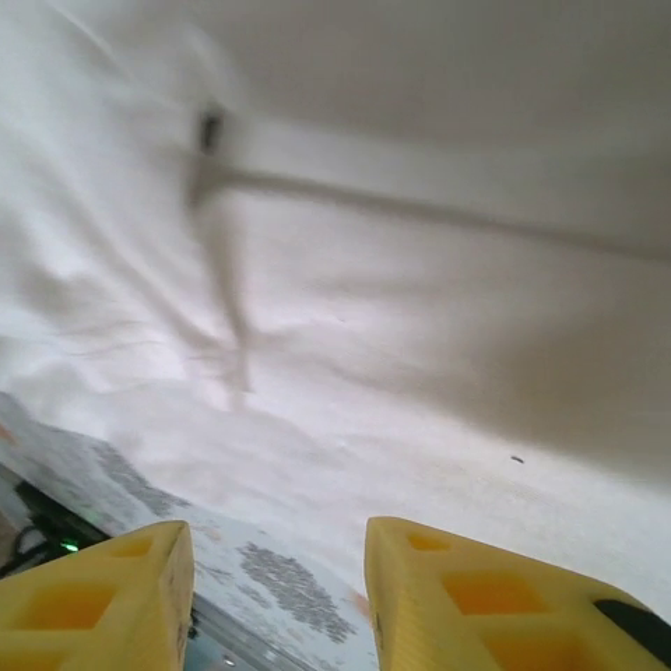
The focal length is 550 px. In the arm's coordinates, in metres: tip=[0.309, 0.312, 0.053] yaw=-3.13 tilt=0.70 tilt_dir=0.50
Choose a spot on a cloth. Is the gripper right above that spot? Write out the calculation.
Cloth: at (379, 320)
Going straight down, the gripper lands at: (387, 399)
Error right in the picture ≈ -0.004 m
Error up in the picture ≈ 0.021 m
Picture right, in the arm's axes = (cos(yaw), sin(yaw)) = (cos(-3.13), sin(-3.13)) = (-1.000, -0.012)
Picture up, in the arm's axes = (-sin(yaw), cos(yaw)) = (0.012, -1.000)
Move = error right × picture right + error up × picture up = -0.004 × (-1.000, -0.012) + 0.021 × (0.012, -1.000) = (0.004, -0.021) m
New position = tip + move = (0.309, 0.312) + (0.004, -0.021) = (0.313, 0.291) m
Distance to move = √(0.004² + (-0.021)²) = 0.021 m
Lined up (within 0.02 m)? 0.021 ≥ 0.02, so no
